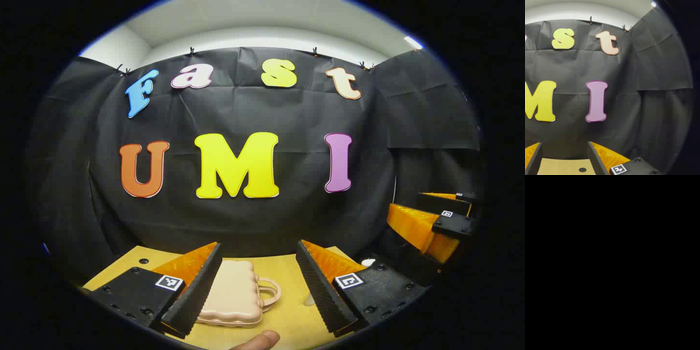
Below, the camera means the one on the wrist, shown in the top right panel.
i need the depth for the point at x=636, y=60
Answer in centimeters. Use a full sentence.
The estimated depth of the point at x=636, y=60 from the camera is 106.0 cm.
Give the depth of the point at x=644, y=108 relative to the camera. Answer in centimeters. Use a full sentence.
From the viewpoint of this photo, the point at x=644, y=108 is 98.5 cm away.
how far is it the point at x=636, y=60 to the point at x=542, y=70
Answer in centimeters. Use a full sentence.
The straight-line distance between the point at x=636, y=60 and the point at x=542, y=70 is 84.4 cm.
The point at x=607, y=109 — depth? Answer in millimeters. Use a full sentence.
From where the picture was taken, the point at x=607, y=109 is about 812 mm away.
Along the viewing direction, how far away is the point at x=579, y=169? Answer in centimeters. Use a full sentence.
The point at x=579, y=169 appears at a camera distance of 55.3 cm.
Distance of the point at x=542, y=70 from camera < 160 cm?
yep
